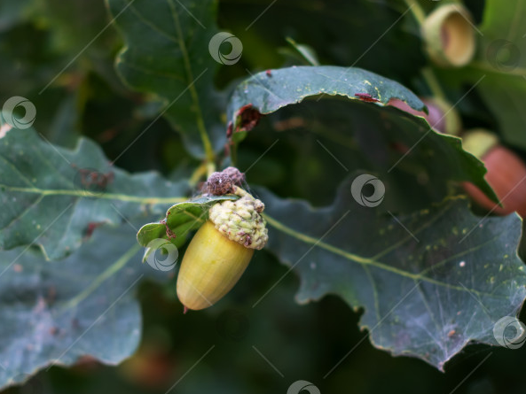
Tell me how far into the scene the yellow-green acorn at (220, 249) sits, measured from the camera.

about 21.5 cm

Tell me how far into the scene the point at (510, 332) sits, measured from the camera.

about 21.1 cm

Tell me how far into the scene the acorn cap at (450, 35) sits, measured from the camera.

about 28.1 cm

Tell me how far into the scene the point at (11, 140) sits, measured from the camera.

about 23.9 cm

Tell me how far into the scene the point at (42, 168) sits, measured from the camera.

about 24.2 cm

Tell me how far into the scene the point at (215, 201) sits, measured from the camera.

about 21.3 cm

